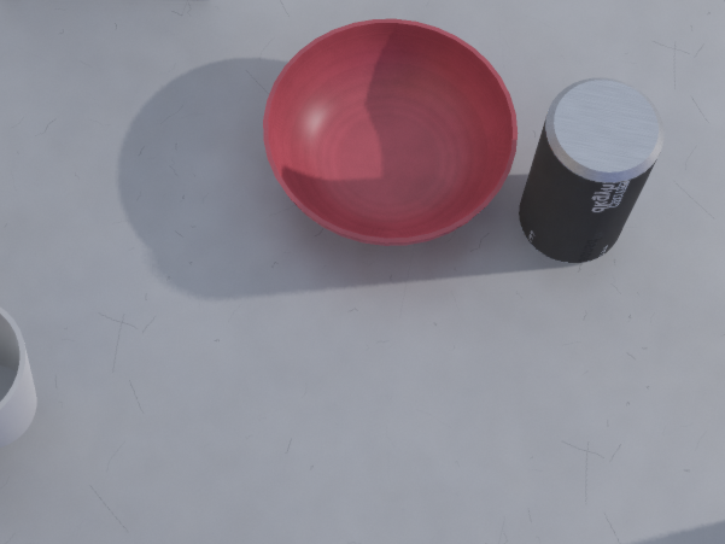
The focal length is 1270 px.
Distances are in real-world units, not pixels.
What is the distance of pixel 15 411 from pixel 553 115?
1.109 ft

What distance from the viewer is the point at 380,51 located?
2.708ft

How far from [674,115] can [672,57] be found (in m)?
0.045

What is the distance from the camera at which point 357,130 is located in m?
0.829

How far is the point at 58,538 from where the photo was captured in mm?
730

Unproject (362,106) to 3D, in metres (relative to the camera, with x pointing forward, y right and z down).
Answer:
(0.835, 0.000, -0.108)

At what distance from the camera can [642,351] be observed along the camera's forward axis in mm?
779

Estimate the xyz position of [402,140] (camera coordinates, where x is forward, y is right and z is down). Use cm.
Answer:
(82.7, 2.6, -8.6)

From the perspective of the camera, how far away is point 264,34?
0.861 m

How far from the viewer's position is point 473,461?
2.463 ft

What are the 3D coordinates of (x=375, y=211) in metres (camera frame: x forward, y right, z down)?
(0.806, 0.008, -0.038)

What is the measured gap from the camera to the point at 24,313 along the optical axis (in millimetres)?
782

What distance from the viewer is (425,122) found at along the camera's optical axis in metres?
0.832

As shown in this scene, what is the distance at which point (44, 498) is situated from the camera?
2.422 feet
